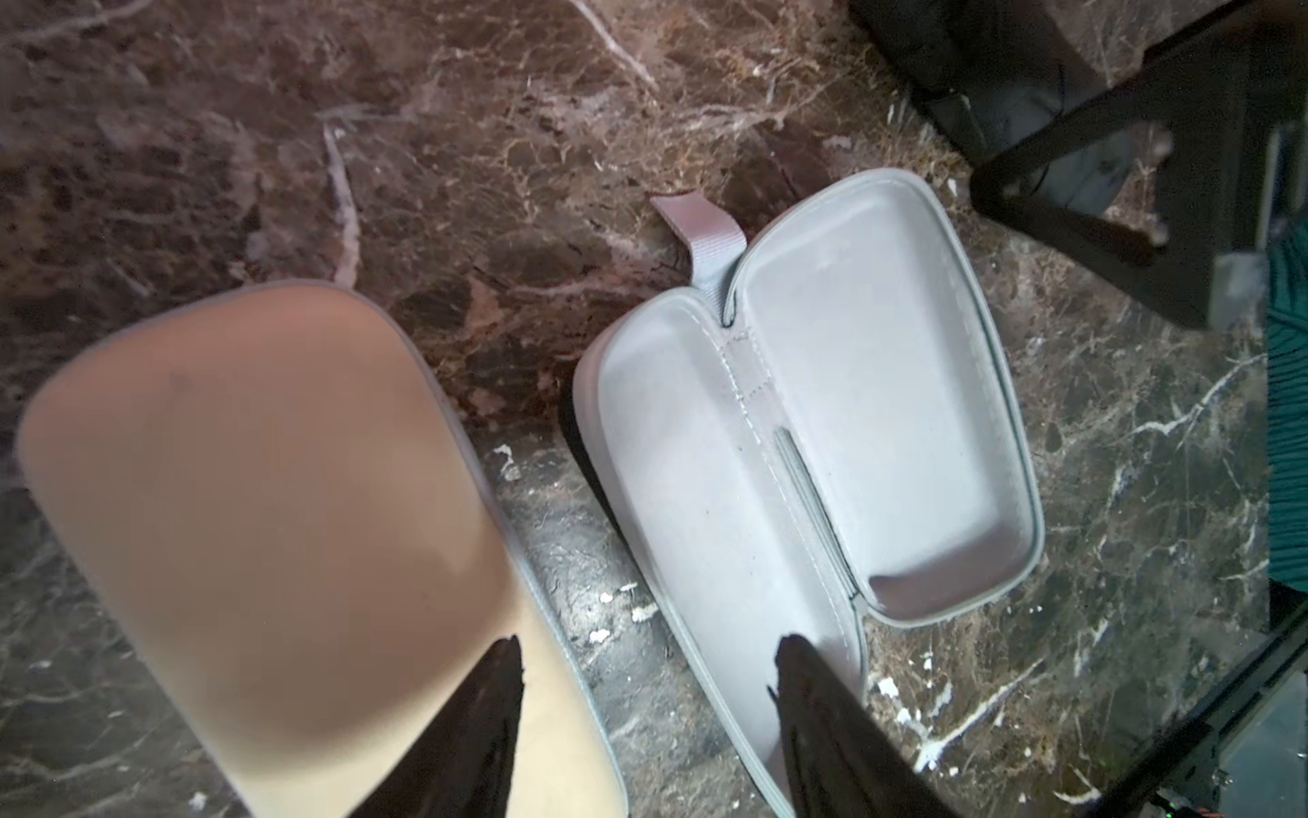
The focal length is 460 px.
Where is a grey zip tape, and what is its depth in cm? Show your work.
Location: (706, 228)
Opposite edges: (691, 256), (742, 232)
Span in the image = sqrt((742 - 691)^2 + (256 - 232)^2) = 56 px
Physical span ≈ 2.1 cm
Distance = focal length * physical span / span in the image = 460 * 2.1 / 56 = 17.2 cm
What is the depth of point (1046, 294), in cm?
26.2
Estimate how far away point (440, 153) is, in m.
0.143
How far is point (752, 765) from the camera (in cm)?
17.4
